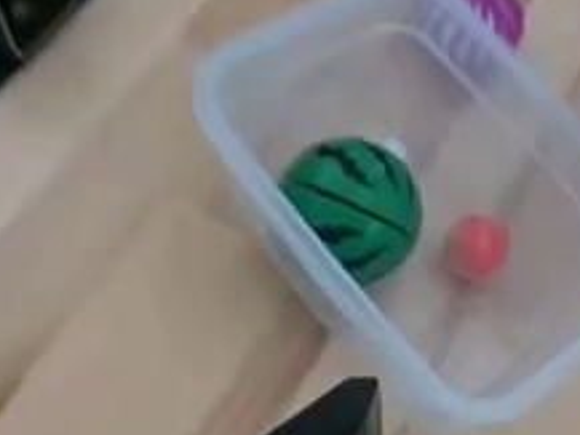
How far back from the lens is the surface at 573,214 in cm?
34.7cm
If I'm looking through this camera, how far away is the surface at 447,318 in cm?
36.9cm
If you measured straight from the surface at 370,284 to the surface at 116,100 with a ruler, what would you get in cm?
15.1cm
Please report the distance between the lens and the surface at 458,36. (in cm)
34.9cm
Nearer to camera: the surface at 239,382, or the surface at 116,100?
the surface at 239,382
